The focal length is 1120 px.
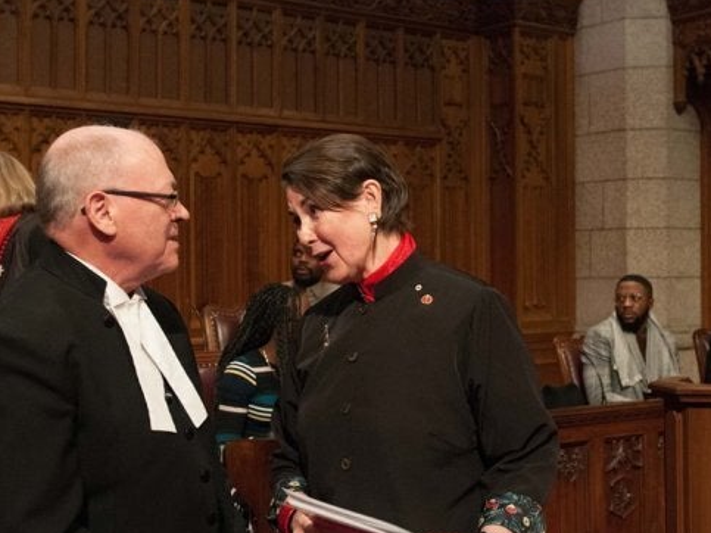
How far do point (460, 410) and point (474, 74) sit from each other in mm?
6652

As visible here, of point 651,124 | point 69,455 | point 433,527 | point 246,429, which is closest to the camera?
point 69,455

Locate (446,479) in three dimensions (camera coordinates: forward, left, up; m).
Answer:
(2.00, -0.16, -0.38)

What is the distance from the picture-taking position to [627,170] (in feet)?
26.1

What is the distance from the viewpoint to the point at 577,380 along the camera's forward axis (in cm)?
634

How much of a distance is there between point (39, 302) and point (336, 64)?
6.31 m

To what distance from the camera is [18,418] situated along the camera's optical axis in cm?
159

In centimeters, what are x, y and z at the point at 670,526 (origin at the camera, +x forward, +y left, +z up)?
(376, -107, -88)

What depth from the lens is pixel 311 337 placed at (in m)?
2.21

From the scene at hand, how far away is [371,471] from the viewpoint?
6.61ft

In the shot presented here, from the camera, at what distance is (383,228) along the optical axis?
2.14 m

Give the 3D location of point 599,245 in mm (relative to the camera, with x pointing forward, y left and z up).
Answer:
(8174, -1791, 157)

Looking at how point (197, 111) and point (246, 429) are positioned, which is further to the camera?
point (197, 111)

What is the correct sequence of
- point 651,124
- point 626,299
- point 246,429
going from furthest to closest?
point 651,124 > point 626,299 > point 246,429

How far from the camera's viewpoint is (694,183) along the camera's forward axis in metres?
8.08

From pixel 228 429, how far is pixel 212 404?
1.28 ft

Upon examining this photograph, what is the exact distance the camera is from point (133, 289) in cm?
188

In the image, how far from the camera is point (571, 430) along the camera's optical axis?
4216mm

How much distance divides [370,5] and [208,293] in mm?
2382

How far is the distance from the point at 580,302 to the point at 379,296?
643cm

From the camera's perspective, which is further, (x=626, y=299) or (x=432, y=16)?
(x=432, y=16)

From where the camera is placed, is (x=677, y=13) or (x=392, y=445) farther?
(x=677, y=13)

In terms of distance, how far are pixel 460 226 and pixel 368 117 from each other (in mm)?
1084
